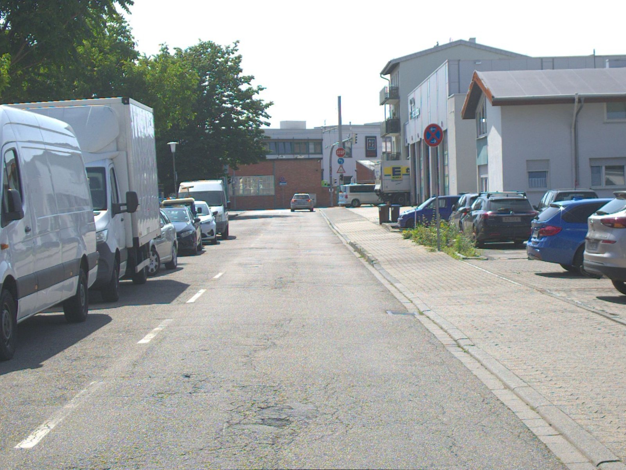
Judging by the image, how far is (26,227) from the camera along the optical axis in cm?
1328

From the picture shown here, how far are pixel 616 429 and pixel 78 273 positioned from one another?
8.44 meters

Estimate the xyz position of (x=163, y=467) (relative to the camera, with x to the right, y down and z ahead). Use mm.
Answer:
(-920, 1417, 8244)

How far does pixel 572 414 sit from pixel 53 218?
7260 mm

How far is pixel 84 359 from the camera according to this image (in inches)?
551

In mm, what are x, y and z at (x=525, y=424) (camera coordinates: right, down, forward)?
(1534, 1355, 9663)

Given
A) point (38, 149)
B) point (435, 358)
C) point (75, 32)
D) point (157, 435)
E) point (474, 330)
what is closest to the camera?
point (157, 435)

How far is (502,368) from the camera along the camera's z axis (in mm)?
12609

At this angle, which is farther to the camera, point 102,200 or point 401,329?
point 102,200

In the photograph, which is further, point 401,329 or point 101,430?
point 401,329

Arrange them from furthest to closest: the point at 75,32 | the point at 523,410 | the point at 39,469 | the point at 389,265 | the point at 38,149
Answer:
the point at 75,32 → the point at 389,265 → the point at 38,149 → the point at 523,410 → the point at 39,469

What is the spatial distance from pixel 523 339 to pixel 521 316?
106 inches

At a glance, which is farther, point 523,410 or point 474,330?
point 474,330

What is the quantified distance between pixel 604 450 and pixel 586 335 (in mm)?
6923

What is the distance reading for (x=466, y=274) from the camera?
84.1ft

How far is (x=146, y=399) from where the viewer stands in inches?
432

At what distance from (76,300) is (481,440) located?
8.05 metres

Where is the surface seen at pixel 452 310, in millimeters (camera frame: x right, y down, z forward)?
(1964, 1056, 18854)

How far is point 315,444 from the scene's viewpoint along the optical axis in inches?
357

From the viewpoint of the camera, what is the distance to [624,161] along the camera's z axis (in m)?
60.3

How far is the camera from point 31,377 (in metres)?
12.7

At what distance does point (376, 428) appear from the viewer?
966cm

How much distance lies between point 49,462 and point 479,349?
22.8ft
